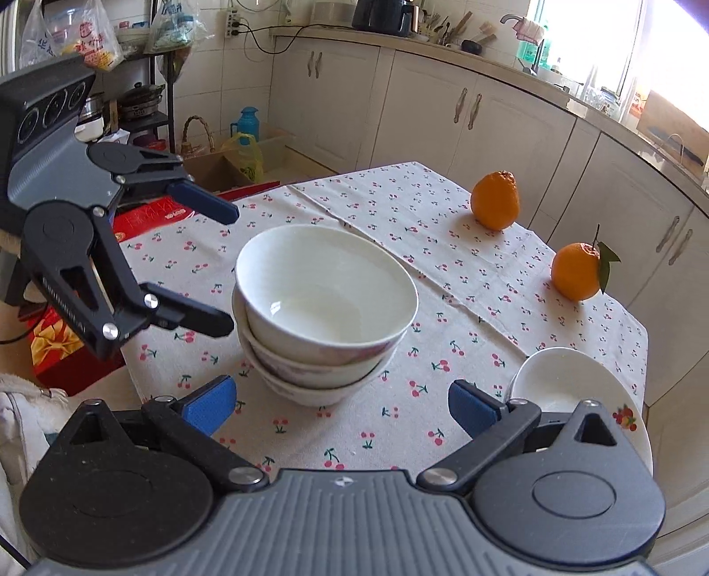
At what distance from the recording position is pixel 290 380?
0.185 metres

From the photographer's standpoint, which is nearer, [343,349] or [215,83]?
[343,349]

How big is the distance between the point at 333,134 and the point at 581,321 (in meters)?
1.456

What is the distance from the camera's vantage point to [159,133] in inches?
51.94

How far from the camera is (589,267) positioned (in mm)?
346

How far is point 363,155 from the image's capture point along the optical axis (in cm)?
141.3

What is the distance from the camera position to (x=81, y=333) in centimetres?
10.8

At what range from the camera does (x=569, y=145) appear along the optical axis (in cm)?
76.5

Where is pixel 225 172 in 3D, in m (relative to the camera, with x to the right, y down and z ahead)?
(-0.421, -0.472, 1.064)

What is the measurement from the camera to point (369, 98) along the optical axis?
123.2 centimetres

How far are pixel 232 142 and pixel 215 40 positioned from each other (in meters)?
0.681

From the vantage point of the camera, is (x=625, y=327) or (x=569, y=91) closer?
(x=625, y=327)

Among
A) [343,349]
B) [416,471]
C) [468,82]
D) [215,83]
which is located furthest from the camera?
[215,83]

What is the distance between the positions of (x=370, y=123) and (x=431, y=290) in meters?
1.231

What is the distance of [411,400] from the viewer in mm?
248

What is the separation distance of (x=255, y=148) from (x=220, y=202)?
1.225 metres

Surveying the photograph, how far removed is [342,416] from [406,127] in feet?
4.149

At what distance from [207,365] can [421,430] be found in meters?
0.171

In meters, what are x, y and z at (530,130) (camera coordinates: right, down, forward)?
(0.611, -0.565, 0.838)

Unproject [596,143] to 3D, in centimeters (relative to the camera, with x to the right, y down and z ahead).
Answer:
(77.2, -49.0, 69.0)

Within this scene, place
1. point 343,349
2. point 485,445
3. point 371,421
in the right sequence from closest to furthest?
point 485,445, point 343,349, point 371,421

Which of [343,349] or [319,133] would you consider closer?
[343,349]

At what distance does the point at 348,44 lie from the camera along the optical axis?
1.137 m
